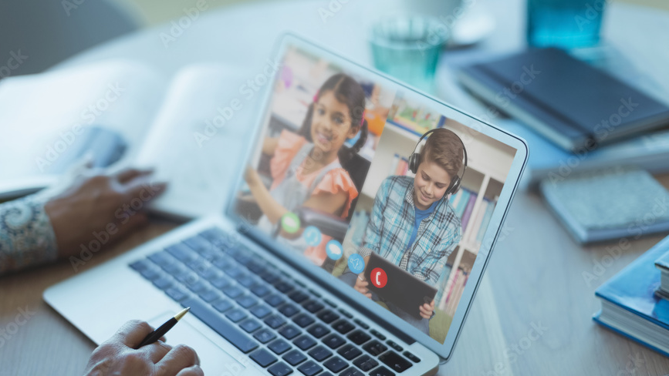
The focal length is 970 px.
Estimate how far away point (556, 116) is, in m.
0.99
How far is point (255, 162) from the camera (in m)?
0.90
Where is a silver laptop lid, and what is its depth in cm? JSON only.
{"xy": [374, 186], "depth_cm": 79.5}
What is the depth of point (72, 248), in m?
0.92
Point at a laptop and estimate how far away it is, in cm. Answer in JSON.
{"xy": [287, 277], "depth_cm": 86.5}
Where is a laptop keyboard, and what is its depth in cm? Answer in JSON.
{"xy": [275, 318], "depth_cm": 81.8}
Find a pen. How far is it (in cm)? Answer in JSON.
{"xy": [149, 339], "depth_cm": 77.0}
